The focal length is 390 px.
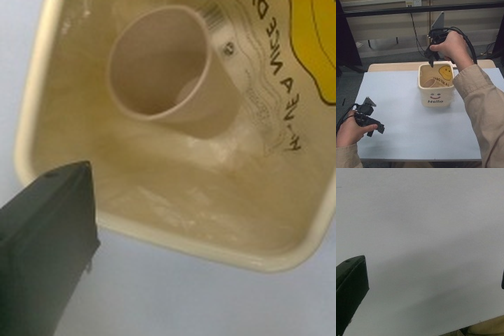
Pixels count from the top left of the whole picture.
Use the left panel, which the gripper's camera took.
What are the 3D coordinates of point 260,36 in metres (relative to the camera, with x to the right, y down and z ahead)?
(0.067, -0.094, 0.266)

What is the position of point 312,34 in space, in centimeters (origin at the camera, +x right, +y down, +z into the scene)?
(8.4, -7.8, 21.3)

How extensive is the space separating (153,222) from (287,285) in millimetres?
208

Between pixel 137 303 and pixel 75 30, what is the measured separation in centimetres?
25.8

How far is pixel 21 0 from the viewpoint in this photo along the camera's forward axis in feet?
1.032

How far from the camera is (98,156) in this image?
25.8 centimetres

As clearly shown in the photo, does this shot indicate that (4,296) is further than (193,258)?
No

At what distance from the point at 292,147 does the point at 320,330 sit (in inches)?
8.53

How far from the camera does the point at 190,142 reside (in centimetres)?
31.4

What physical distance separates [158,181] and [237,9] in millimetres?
140

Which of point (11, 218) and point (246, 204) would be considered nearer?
point (11, 218)

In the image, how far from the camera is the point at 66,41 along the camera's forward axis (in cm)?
19.6

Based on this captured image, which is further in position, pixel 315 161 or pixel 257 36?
pixel 257 36

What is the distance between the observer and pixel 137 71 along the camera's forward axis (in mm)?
299

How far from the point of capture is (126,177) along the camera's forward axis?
24.1cm

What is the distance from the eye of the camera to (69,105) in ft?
0.763

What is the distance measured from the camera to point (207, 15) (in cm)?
29.2
